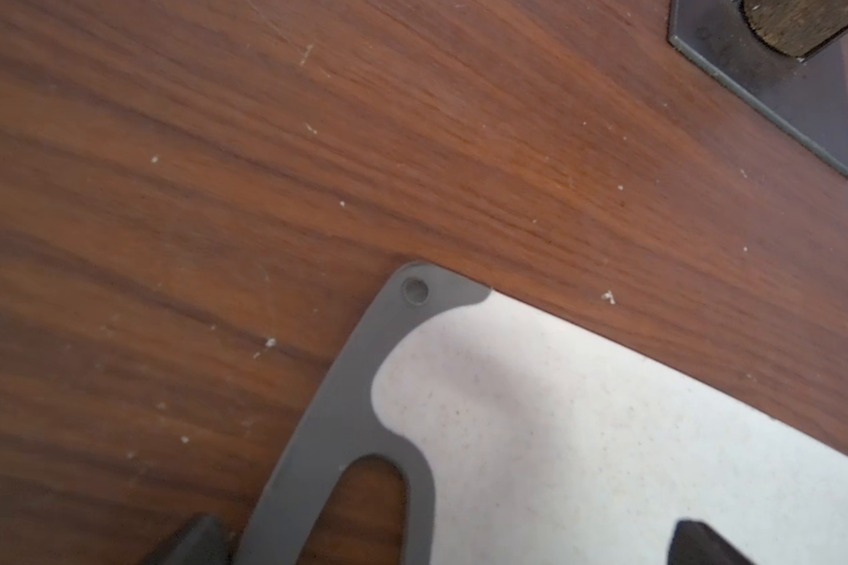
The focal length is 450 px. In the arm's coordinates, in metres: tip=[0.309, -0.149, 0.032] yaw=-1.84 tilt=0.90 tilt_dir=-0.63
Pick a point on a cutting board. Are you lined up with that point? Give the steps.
Cutting board: pixel (556, 445)
Going straight down, the gripper lands at: (422, 513)
Offset right in the picture ≈ 0.040 m
Offset up in the picture ≈ 0.014 m
Picture right, in the arm's axes = (cos(yaw), sin(yaw)) = (cos(-1.84), sin(-1.84)) = (-0.266, -0.964)
Picture up, in the arm's axes = (-sin(yaw), cos(yaw)) = (0.964, -0.266)
Move = offset right * picture right + offset up * picture up = 0.040 * (-0.266, -0.964) + 0.014 * (0.964, -0.266) = (0.003, -0.042) m
Goal = tip + move = (0.309, -0.149) + (0.003, -0.042) = (0.312, -0.191) m
Length of the move = sqrt(0.003^2 + (-0.042)^2) = 0.042 m
Lined up (within 0.02 m)? 0.042 >= 0.02, so no
